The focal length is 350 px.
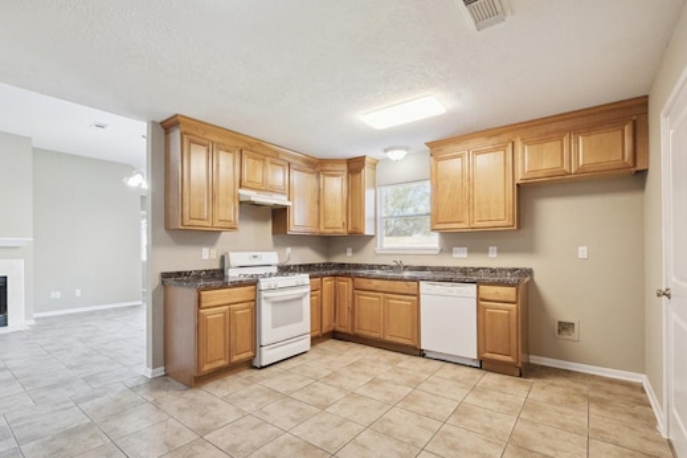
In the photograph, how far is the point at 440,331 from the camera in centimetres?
381

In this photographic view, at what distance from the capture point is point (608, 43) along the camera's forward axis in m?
2.37

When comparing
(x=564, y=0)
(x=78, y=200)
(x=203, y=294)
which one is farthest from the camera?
(x=78, y=200)

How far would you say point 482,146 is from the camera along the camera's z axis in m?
3.97

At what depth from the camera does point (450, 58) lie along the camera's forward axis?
2466 millimetres

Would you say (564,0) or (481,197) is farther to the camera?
(481,197)

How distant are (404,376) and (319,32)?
9.74 feet

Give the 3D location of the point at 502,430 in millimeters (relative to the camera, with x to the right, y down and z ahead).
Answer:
(1073, 1381, 2371)

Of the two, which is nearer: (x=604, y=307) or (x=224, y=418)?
(x=224, y=418)

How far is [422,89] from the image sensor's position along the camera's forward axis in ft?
9.56

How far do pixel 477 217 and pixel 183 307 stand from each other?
320cm

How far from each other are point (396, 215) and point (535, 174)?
1.84 meters

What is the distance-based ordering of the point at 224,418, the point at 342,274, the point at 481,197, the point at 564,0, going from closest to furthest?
the point at 564,0
the point at 224,418
the point at 481,197
the point at 342,274

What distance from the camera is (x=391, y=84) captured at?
9.23 feet

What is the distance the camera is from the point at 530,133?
3708mm

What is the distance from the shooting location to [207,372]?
307cm

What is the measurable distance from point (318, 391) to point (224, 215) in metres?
2.03

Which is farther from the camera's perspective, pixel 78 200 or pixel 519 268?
pixel 78 200

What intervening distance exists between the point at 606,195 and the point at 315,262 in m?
3.59

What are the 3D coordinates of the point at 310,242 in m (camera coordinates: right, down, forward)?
(-0.53, 0.23, 5.30)

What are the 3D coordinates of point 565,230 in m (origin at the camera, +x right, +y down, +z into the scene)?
(2.27, 0.03, 3.74)

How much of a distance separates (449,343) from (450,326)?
190mm

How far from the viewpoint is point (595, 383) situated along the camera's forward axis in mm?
3268
